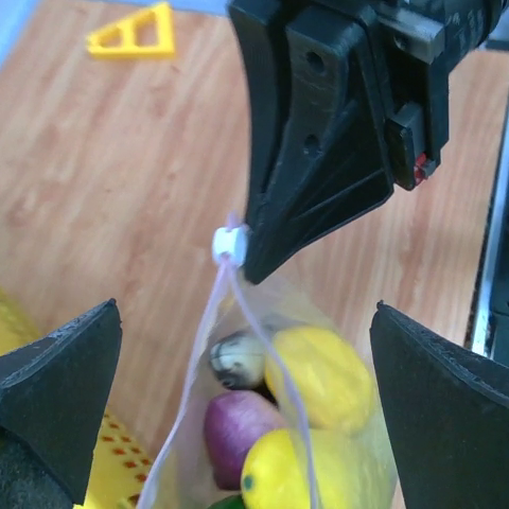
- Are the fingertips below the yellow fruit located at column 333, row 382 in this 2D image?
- no
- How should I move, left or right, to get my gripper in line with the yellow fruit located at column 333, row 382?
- right
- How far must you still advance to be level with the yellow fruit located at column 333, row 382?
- 3.8 centimetres
